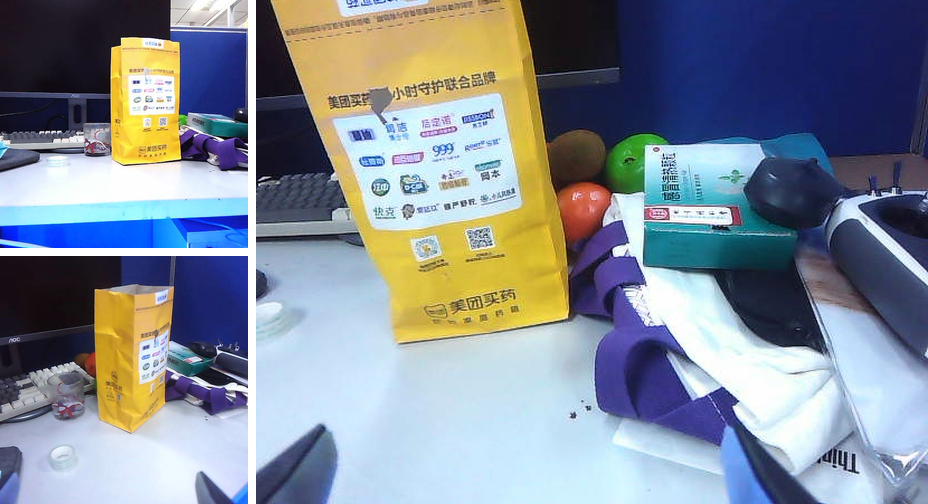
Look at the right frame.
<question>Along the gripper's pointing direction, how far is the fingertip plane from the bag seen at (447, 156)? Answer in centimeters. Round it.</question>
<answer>27</answer>
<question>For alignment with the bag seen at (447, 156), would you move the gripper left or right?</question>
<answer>left</answer>
